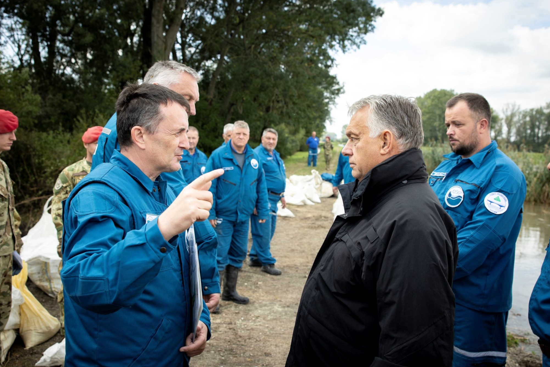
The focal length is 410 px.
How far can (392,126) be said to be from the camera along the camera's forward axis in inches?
71.4

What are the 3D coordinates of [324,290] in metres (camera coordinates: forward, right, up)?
(1.75, 0.21, -0.46)

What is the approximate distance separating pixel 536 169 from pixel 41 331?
45.4ft

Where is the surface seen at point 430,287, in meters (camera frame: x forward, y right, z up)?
(1.46, 0.56, -0.37)

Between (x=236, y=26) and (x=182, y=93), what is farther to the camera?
(x=236, y=26)

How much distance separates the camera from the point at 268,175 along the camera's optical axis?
7417 mm

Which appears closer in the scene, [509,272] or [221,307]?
[509,272]

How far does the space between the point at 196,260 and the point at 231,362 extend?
8.32 feet

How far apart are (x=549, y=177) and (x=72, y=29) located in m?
17.1

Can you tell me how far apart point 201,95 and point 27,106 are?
1352cm

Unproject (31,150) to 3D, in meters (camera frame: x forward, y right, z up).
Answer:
(7.37, -4.36, 0.59)

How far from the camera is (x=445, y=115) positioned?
2993 millimetres

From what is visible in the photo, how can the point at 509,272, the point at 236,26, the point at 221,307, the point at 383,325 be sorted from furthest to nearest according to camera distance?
the point at 236,26 > the point at 221,307 > the point at 509,272 > the point at 383,325

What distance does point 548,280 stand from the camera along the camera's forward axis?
91.1 inches

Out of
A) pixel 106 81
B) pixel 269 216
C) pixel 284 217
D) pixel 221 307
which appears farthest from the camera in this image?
pixel 106 81

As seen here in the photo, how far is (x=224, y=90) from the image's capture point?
22571 mm

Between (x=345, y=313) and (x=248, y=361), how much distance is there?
264 cm

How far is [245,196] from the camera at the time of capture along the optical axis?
18.3 feet

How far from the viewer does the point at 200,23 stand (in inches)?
804

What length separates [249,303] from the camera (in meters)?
5.41

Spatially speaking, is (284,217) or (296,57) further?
(296,57)

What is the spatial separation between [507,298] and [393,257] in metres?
1.61

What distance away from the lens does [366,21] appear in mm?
18058
